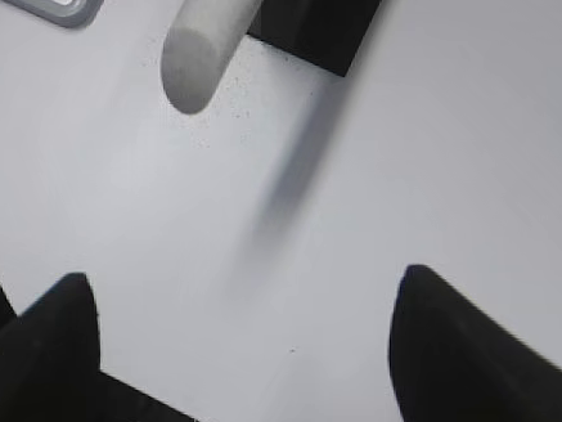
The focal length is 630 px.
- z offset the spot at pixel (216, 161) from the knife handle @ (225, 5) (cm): 14.3
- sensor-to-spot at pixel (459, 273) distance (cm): 31.9
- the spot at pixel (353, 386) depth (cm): 31.2
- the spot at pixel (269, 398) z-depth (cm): 31.1
